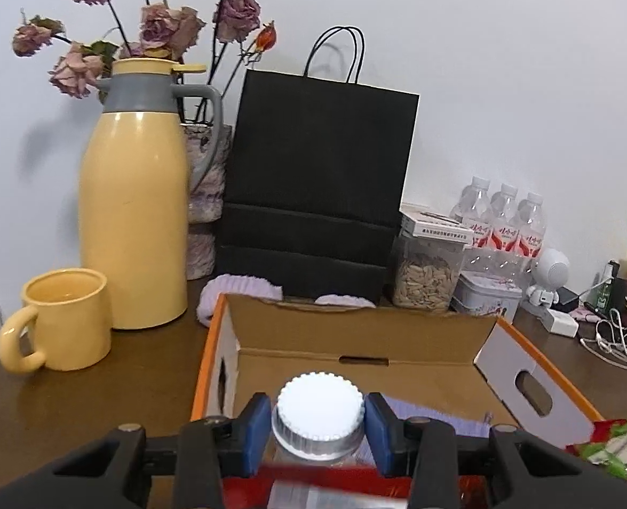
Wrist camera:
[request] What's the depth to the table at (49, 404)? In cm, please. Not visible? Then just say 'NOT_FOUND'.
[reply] 27.9 cm.
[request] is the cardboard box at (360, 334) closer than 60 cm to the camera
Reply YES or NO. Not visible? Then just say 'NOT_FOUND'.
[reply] YES.
